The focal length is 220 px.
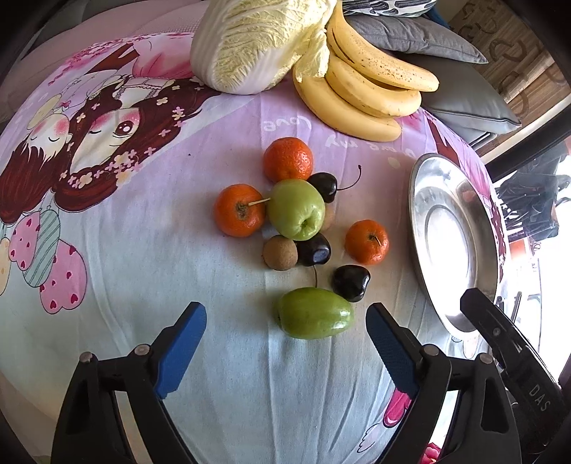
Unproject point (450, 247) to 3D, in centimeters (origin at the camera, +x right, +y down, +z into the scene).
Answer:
(21.3, 0.2, 22.3)

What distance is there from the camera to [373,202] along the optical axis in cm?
19.8

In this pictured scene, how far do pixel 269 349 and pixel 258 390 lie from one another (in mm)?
33

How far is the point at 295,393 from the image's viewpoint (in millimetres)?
133

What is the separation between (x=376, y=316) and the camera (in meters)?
0.099

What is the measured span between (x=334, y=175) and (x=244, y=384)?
0.622ft

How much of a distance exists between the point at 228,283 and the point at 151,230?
2.73 inches

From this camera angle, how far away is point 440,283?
0.667ft

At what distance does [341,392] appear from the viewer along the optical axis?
5.54 inches

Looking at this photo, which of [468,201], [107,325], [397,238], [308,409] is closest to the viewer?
[107,325]

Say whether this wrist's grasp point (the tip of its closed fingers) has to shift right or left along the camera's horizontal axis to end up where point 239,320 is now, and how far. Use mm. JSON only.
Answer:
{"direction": "left", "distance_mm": 30}

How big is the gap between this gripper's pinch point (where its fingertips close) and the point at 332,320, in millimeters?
34

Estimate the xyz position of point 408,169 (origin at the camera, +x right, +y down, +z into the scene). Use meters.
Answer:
(0.152, -0.094, 0.225)

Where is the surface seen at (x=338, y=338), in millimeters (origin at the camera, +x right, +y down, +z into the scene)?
(41, 71, 153)

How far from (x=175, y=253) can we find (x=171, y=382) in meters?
0.095

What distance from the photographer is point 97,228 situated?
124 mm

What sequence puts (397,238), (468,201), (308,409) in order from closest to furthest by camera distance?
1. (308,409)
2. (397,238)
3. (468,201)

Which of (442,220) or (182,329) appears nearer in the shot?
(182,329)

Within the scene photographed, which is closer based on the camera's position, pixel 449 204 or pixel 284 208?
pixel 284 208

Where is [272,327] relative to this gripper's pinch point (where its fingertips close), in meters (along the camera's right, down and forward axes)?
(-0.008, 0.022, 0.014)

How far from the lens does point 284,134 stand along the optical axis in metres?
0.188

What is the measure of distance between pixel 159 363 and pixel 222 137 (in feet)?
0.577

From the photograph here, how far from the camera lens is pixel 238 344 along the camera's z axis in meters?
0.135

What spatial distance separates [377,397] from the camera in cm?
14.5

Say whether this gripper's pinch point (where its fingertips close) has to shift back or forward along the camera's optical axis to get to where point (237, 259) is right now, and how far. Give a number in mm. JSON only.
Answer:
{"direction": "forward", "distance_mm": 20}

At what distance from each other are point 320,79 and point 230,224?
175 millimetres

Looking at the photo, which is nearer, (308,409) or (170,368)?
(170,368)
